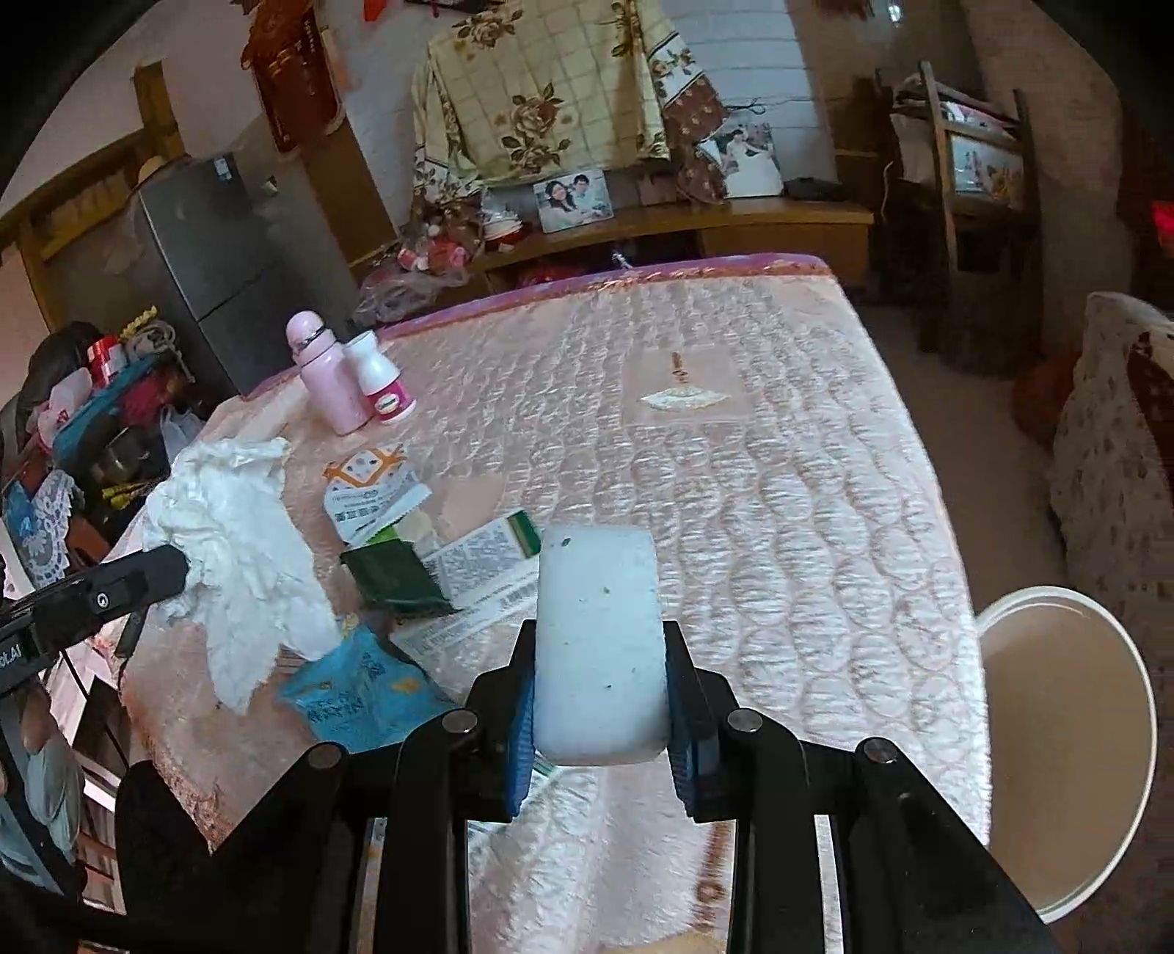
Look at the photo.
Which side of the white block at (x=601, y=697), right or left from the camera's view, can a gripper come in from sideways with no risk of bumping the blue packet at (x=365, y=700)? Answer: right
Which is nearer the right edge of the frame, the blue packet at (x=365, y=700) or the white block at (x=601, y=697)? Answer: the white block
